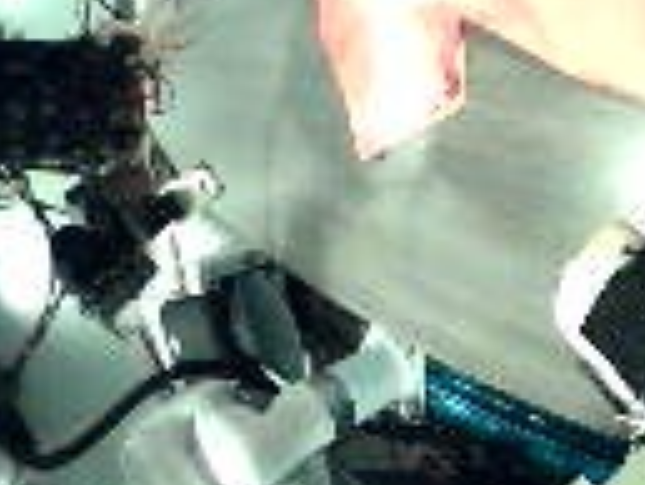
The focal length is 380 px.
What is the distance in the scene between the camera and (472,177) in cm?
31.5

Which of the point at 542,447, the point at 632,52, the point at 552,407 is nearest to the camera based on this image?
the point at 632,52

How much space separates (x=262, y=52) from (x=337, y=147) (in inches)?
10.22

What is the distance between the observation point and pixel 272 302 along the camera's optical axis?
1597mm

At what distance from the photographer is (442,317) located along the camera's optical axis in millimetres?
385

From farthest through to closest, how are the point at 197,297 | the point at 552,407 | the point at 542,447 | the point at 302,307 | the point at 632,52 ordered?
the point at 302,307 > the point at 197,297 > the point at 542,447 > the point at 552,407 > the point at 632,52

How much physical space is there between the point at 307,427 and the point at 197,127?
0.727m

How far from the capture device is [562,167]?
241 millimetres

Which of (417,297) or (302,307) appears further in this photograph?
(302,307)

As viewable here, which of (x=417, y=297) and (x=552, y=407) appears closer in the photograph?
(x=552, y=407)

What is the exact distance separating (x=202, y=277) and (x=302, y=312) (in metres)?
0.746

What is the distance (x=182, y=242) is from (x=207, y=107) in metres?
1.845

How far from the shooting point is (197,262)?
6.017ft

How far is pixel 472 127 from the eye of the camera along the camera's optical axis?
30.4cm

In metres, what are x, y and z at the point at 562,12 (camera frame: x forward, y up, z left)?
(0.208, 0.174, -0.159)

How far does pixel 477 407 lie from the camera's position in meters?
0.485

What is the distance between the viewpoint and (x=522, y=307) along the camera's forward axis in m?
0.299

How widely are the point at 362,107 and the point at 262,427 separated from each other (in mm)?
393

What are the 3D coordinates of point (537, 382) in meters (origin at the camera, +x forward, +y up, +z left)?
(0.301, -0.137, -0.190)

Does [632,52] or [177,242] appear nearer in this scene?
[632,52]

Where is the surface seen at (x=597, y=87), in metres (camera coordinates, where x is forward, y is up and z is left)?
(0.204, 0.115, -0.185)

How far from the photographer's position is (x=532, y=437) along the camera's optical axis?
0.409 metres

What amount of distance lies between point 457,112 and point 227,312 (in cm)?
167.9
